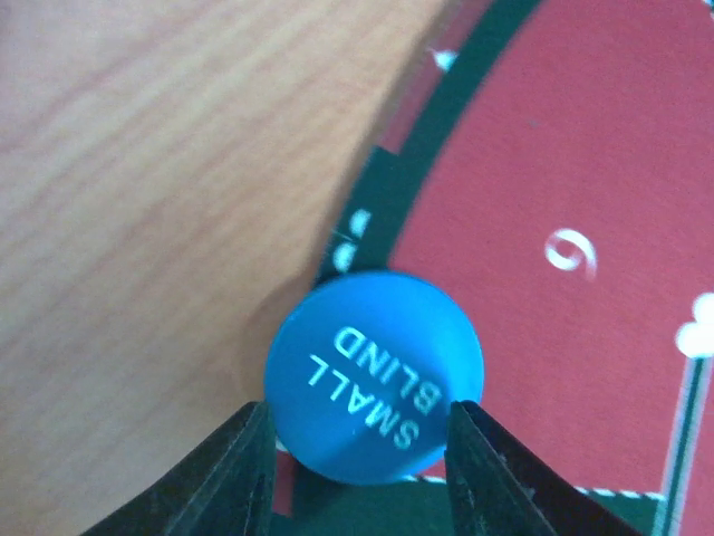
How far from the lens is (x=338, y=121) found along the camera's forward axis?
0.093m

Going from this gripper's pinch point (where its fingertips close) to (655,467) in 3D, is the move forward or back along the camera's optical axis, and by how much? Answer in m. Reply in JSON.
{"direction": "forward", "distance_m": 0.017}

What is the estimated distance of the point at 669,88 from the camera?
98 millimetres

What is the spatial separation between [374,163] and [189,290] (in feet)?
0.158

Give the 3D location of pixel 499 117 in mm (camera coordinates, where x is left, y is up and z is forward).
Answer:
(-32, 33, 95)

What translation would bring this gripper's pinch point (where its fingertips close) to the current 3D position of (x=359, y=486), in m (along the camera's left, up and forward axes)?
(0.000, -0.016, 0.008)

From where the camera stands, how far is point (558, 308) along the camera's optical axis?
0.102 metres

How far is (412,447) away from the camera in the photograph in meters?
0.097

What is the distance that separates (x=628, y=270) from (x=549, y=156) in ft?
0.112

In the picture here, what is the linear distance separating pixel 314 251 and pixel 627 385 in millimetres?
85

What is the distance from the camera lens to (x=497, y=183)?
0.317 feet

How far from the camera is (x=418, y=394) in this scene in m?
0.096

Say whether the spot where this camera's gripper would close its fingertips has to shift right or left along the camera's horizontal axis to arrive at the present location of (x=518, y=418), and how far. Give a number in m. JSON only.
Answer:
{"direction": "right", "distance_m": 0.039}

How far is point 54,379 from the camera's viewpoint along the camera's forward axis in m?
0.093

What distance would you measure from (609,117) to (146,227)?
104mm

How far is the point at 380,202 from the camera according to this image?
9.4 cm

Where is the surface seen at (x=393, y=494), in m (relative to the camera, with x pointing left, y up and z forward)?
(-0.010, -0.054, 0.104)

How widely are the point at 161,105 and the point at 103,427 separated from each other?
0.231 ft

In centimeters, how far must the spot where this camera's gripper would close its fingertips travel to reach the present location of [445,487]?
3.0

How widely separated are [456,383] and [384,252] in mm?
33

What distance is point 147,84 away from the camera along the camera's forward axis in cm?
8.7

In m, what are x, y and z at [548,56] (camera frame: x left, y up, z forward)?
(-0.042, 0.046, 0.094)
